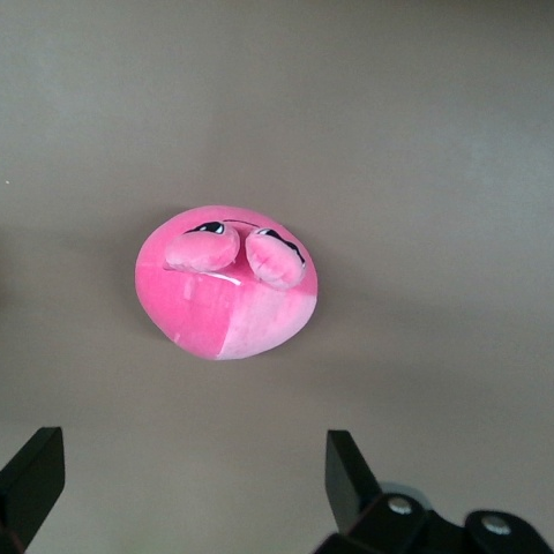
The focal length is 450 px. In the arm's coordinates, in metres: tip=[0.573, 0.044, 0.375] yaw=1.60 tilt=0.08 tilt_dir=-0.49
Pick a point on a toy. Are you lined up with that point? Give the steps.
Toy: pixel (227, 283)
Spot straight below the gripper: (224, 296)
Error right in the picture ≈ 0.002 m
Error up in the picture ≈ 0.013 m
Picture right, in the arm's axes = (cos(yaw), sin(yaw)) = (cos(1.60), sin(1.60)) = (-0.029, 1.000)
Picture up, in the arm's axes = (-sin(yaw), cos(yaw)) = (-1.000, -0.029)
Move = error right · picture right + error up · picture up = 0.002 · (-0.029, 1.000) + 0.013 · (-1.000, -0.029) = (-0.013, 0.002) m
New position = tip + move = (0.573, 0.044) + (-0.013, 0.002) = (0.560, 0.046) m
Length of the move = √((-0.013)² + 0.002²) = 0.013 m
Lined up (within 0.02 m)? 0.013 < 0.02, so yes
